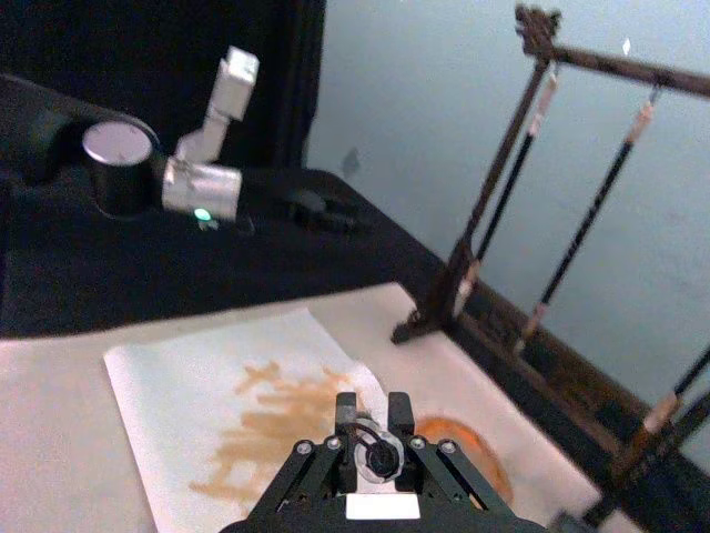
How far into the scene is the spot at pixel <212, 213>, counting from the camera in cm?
45.8 cm.
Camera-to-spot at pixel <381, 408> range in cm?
43.0 cm.
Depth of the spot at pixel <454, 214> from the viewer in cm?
71.6 cm.
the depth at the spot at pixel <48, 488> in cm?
31.0 cm.
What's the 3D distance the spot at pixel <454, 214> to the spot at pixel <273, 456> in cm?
48.8 cm.
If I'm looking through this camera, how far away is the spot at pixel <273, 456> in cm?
36.3 cm.
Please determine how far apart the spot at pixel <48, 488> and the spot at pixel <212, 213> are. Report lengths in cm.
27.0 cm.
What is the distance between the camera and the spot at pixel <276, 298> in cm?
55.8 cm.
